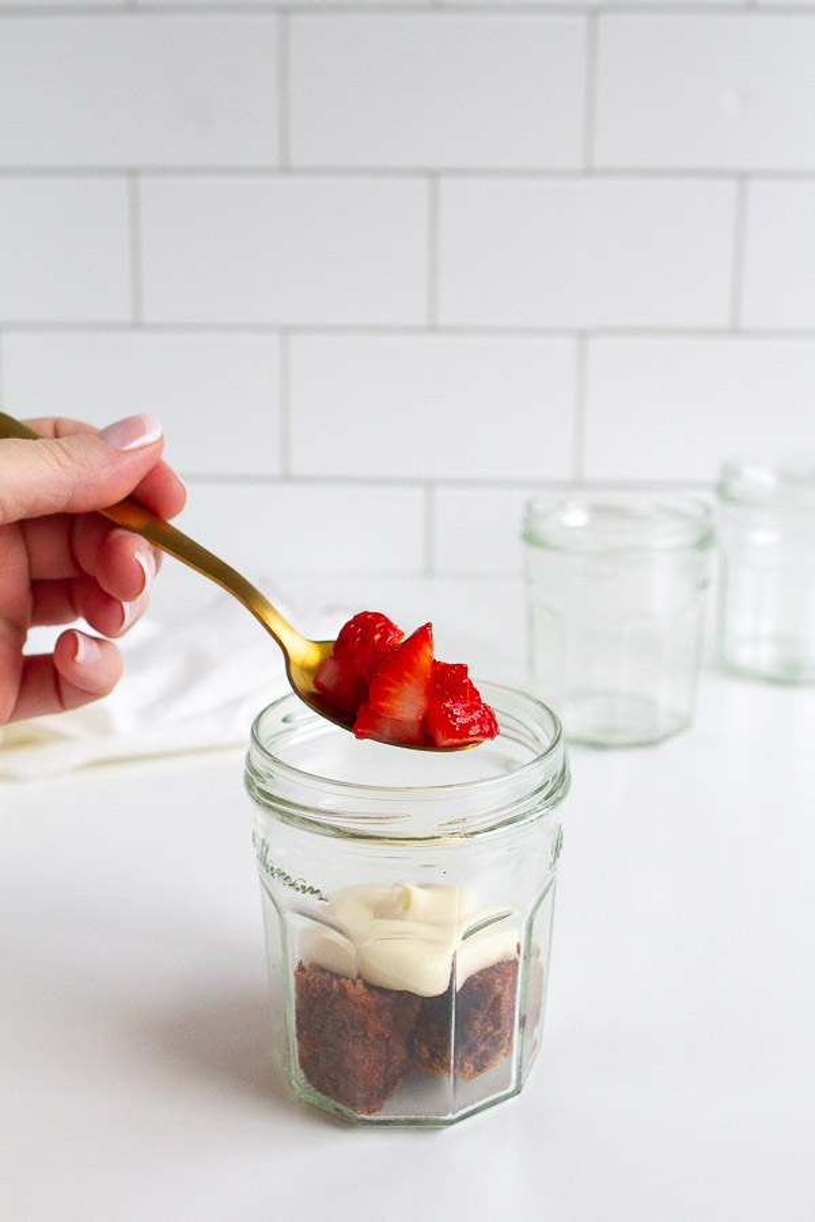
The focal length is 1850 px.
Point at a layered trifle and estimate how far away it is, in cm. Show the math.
Location: (404, 990)
Edges: (298, 1061), (512, 919)
Span in the image = sqrt((512 - 298)**2 + (1061 - 919)**2) = 257 px
Actual span ~ 6.4 cm
Depth = focal length * actual span / span in the image = 1850 * 6.4 / 257 = 46.1 cm
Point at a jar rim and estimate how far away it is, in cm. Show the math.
Location: (488, 790)
Edges: (246, 782), (567, 777)
Span in the image = sqrt((567 - 246)**2 + (782 - 777)**2) = 321 px
Actual span ~ 8.0 cm
Depth = focal length * actual span / span in the image = 1850 * 8.0 / 321 = 46.1 cm
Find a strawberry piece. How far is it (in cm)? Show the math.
Location: (405, 678)
Edges: (389, 716), (428, 623)
Span in the image = sqrt((428 - 389)**2 + (716 - 623)**2) = 101 px
Actual span ~ 2.6 cm
Depth = focal length * actual span / span in the image = 1850 * 2.6 / 101 = 47.6 cm
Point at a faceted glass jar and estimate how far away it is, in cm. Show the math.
Location: (405, 909)
Edges: (405, 1124), (409, 750)
Span in the image = sqrt((409 - 405)**2 + (1124 - 750)**2) = 374 px
Actual span ~ 9.4 cm
Depth = focal length * actual span / span in the image = 1850 * 9.4 / 374 = 46.5 cm
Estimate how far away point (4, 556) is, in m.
0.603
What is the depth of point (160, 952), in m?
0.540
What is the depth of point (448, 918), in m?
0.459
